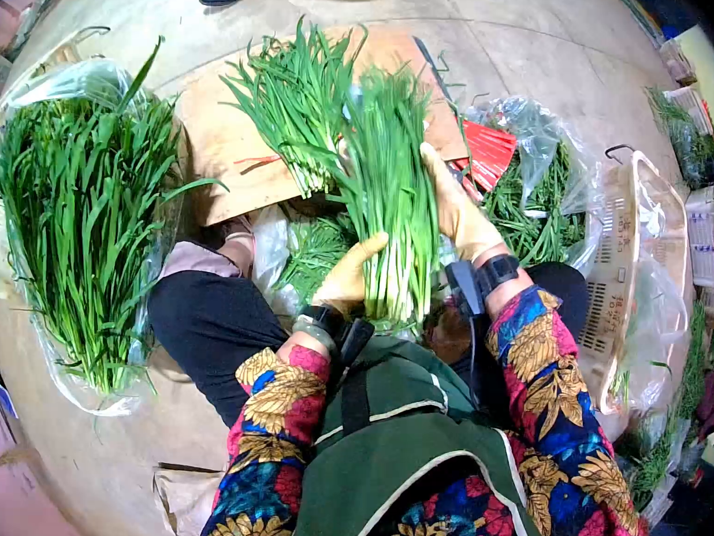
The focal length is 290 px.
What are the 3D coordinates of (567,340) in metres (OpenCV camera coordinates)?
(0.238, 0.079, 0.249)

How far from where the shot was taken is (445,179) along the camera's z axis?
365 mm

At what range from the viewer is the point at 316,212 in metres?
0.71

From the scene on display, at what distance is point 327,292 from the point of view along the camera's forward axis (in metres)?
0.40

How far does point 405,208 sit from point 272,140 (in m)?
0.31

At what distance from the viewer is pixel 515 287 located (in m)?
0.31

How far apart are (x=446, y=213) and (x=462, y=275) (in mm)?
96

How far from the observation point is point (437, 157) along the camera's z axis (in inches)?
14.72

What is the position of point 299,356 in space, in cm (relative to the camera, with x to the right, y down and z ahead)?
(-7.0, 10.8, 33.4)

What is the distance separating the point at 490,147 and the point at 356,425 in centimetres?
59.3

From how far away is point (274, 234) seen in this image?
0.63 m

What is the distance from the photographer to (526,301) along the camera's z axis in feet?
0.94

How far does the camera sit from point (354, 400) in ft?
1.07

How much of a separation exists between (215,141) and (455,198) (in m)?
0.49

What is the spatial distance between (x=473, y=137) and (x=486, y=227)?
334mm

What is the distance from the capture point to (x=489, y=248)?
13.13 inches

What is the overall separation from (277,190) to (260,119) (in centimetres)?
16.0

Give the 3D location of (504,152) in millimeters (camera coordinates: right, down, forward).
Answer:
(331, -255, 539)
